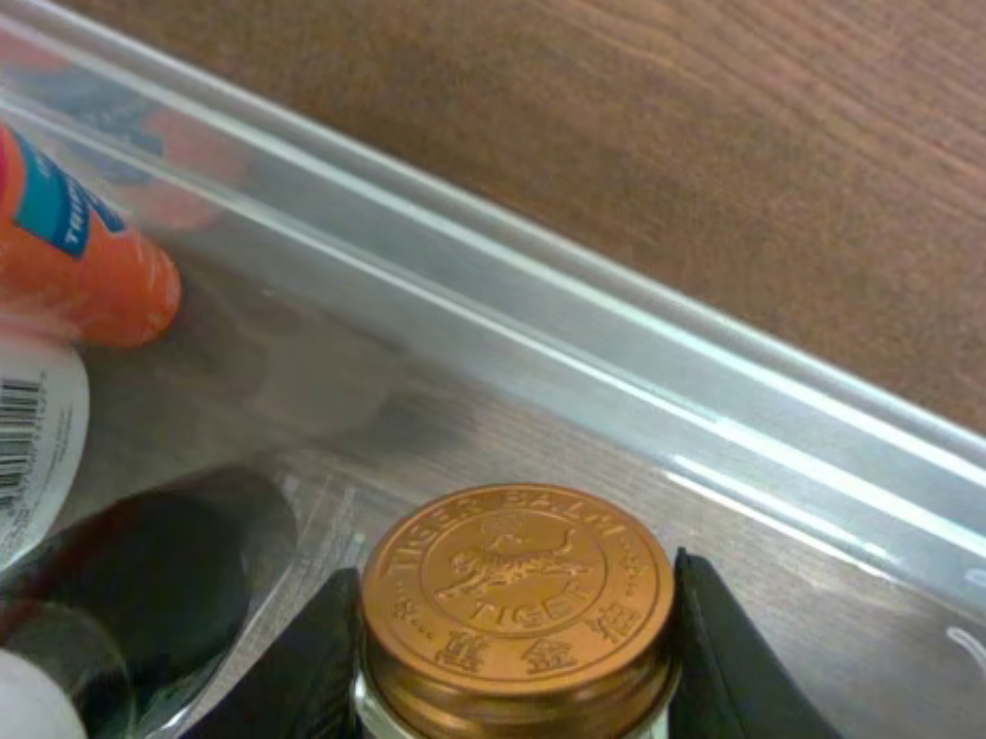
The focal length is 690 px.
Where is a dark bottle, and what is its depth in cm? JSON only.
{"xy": [124, 603], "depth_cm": 9.2}
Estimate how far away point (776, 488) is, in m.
0.18
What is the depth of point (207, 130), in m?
0.18
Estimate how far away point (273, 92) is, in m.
0.18
